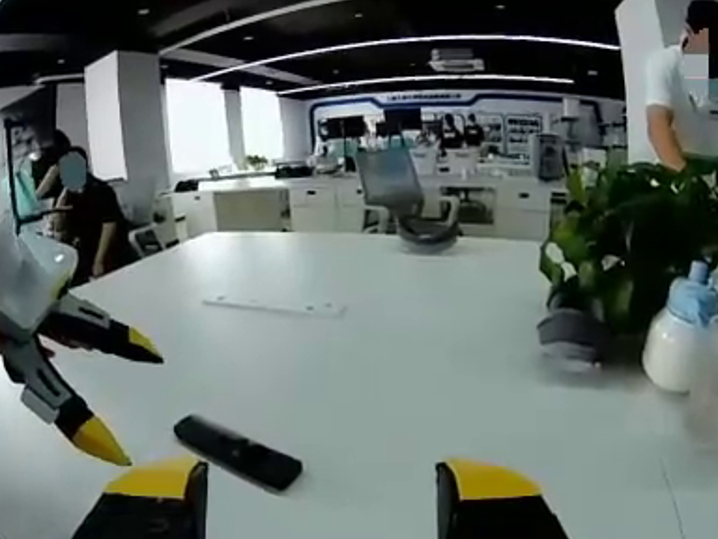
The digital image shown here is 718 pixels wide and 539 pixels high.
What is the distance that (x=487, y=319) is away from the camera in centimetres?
62.9

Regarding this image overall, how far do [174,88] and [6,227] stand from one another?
595.1 centimetres

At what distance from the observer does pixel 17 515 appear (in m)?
0.21

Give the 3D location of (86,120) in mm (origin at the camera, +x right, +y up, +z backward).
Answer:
(-3517, 2032, -4021)

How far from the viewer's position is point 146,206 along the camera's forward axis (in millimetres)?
2446

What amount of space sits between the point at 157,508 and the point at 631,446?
0.43m

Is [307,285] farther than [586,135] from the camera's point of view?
No

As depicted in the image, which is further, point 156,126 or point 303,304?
point 156,126

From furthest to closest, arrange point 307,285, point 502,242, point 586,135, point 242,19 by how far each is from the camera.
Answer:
point 586,135, point 242,19, point 502,242, point 307,285

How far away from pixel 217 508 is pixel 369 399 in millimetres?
215

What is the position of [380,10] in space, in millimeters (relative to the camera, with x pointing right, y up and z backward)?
(328, 3084, -3964)

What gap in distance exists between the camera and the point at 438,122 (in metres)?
5.42

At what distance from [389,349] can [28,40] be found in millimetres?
4816

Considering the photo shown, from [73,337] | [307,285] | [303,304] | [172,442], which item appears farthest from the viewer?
[307,285]

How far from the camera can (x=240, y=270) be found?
944mm

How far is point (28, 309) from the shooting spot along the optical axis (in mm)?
205

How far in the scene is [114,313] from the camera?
711 mm

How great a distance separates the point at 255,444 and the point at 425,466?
167mm

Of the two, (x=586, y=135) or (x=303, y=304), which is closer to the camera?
(x=303, y=304)

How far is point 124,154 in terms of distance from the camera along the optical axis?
383.0 centimetres

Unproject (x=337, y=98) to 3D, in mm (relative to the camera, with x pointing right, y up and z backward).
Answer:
(-285, 2616, -5620)

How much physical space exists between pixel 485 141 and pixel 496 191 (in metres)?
3.23

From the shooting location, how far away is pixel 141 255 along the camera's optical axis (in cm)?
217.3
